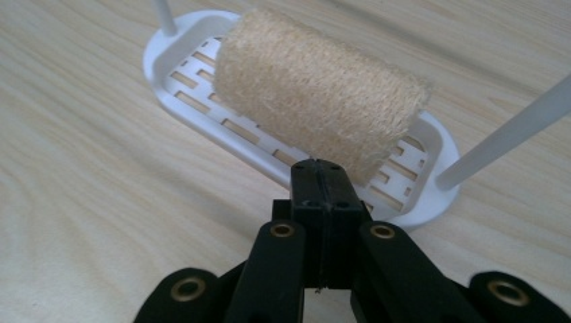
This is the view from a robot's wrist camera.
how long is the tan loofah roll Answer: 7.7 centimetres
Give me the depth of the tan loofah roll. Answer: 10.6 centimetres
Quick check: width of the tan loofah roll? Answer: 4.4 centimetres
